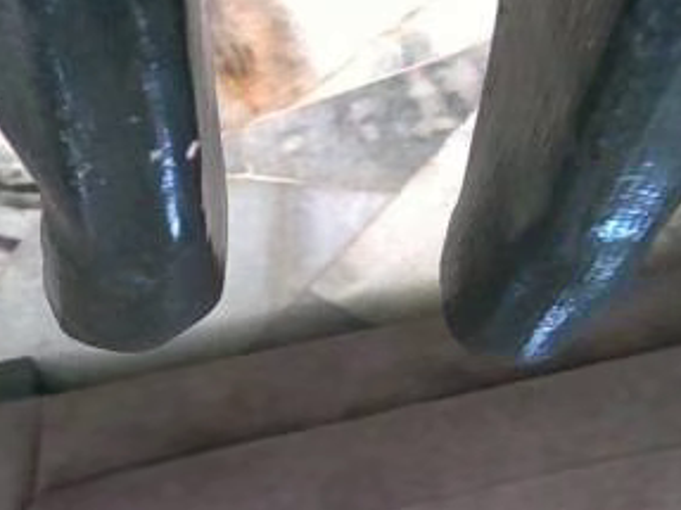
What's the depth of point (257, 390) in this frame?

About 35.7 in

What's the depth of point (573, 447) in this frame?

About 31.2 in

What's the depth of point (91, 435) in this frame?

About 34.7 in

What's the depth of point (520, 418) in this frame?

About 32.2 in

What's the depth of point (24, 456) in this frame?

About 34.3 in

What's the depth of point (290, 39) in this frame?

About 33.6 in

